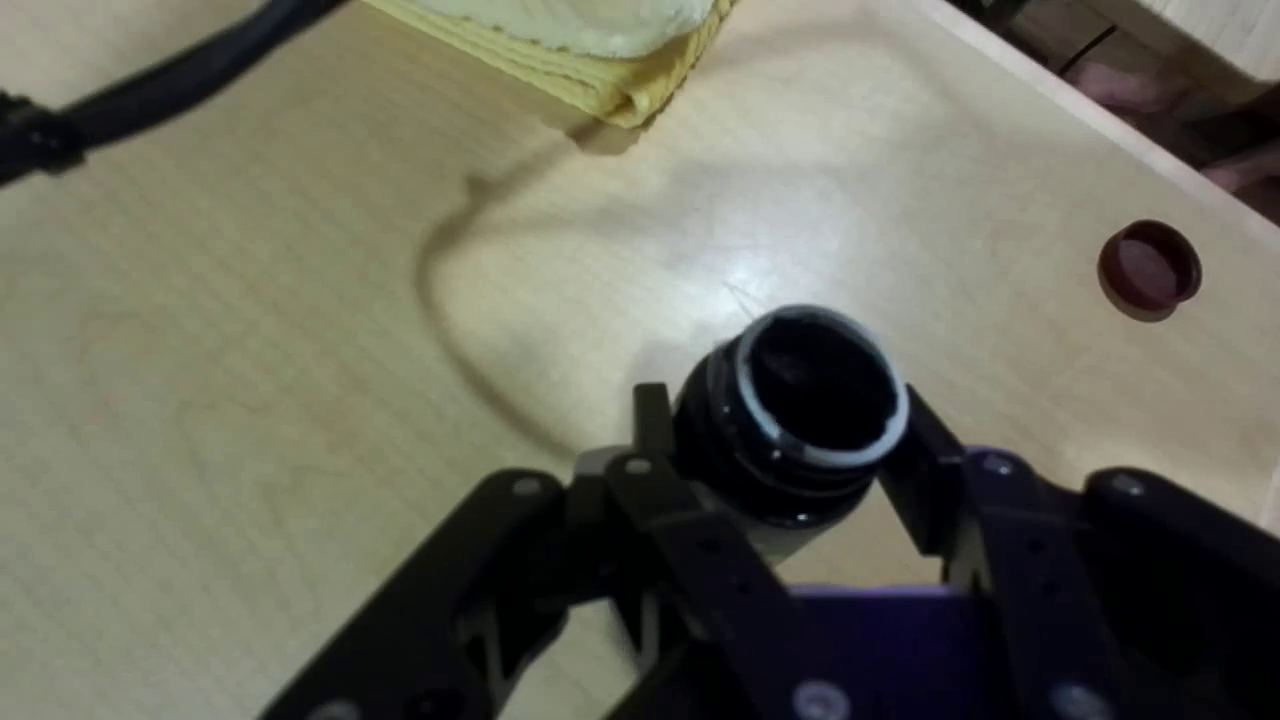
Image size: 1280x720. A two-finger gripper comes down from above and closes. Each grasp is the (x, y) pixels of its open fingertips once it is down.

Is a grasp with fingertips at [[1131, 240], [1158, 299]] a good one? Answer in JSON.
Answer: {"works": false, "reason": "too_narrow"}

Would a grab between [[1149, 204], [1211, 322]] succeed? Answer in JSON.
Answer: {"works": false, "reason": "slips"}

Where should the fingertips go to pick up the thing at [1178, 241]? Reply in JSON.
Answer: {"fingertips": [[1103, 212], [1186, 330]]}

